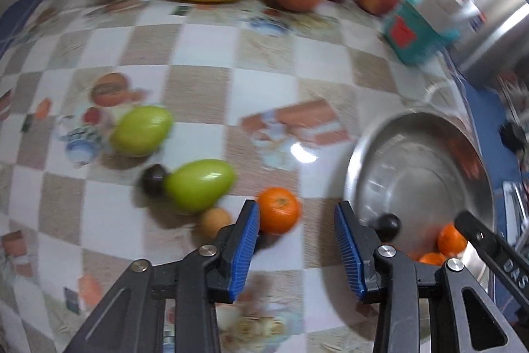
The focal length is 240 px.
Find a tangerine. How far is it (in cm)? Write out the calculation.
Location: (279, 211)
Endpoints: (276, 187), (283, 234)
Apparent size = √((283 − 276)² + (234 − 187)²) = 48 px
Real size ≈ 3.5 cm
Depth = focal length × real size ÷ apparent size = 240 × 3.5 ÷ 48 = 17.5 cm
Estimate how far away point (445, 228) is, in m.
0.208
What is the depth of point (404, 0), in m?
0.252
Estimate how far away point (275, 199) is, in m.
0.165
